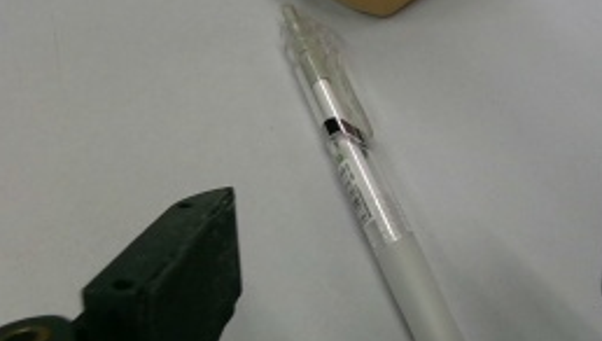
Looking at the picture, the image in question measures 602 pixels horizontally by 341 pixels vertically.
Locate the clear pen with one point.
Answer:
(386, 211)

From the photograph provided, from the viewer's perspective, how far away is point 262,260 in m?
0.14

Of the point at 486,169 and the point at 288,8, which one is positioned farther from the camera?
the point at 288,8

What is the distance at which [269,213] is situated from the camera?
15.0cm

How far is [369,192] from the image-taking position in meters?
0.14

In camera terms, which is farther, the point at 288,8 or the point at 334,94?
the point at 288,8

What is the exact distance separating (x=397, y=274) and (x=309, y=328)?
0.088 feet

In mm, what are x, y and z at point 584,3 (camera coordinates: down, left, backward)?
(-59, -99, -166)

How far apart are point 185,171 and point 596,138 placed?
0.411 ft

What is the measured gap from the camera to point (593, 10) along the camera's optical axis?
0.16 metres

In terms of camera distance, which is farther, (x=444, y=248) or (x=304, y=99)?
(x=304, y=99)

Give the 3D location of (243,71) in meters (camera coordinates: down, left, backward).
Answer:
(-0.034, 0.019, -0.178)

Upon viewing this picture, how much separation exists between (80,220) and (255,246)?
0.179 feet

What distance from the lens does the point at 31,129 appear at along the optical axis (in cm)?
18.2

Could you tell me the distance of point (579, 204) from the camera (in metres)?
0.13

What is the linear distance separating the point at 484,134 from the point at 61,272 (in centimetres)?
12.9

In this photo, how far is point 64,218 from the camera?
16.2 cm

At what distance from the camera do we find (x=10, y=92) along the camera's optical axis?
0.630ft
